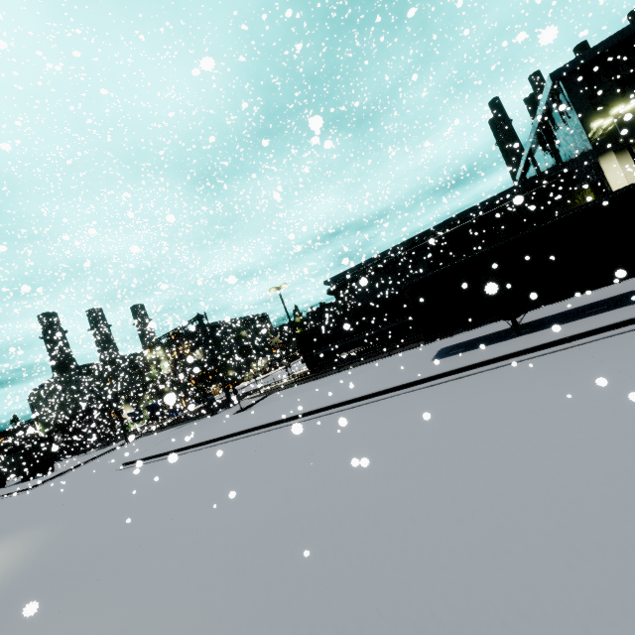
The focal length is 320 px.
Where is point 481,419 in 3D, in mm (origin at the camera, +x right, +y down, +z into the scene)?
(3721, 2305, 7195)

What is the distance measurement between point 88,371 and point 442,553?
244ft

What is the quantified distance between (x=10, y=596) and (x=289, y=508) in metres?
7.51

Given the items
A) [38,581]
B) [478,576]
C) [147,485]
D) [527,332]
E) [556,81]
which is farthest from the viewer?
[556,81]

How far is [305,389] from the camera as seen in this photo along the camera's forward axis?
22641mm

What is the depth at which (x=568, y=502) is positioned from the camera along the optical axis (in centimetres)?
397

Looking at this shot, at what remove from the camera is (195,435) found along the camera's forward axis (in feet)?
66.0

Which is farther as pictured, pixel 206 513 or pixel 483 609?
pixel 206 513

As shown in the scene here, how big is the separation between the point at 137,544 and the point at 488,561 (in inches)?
322

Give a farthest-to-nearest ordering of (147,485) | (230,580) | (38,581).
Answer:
(147,485), (38,581), (230,580)

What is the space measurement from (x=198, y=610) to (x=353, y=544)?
2446mm

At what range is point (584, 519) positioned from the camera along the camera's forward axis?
3.63 metres

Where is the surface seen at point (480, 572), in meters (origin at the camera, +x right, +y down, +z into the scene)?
(1.79, 2.80, 3.48)

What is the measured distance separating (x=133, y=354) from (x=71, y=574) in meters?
71.7

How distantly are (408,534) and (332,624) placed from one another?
1.50 meters

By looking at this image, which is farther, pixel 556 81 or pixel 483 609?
pixel 556 81

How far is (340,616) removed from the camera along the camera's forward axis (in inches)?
143

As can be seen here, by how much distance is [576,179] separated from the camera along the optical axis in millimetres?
32156

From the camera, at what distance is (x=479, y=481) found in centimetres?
504

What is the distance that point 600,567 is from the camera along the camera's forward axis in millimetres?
3049

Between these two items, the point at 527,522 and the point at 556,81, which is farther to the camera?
the point at 556,81

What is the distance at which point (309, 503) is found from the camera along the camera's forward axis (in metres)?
6.47

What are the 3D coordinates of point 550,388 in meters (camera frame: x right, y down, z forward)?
(5.41, 1.65, 7.38)
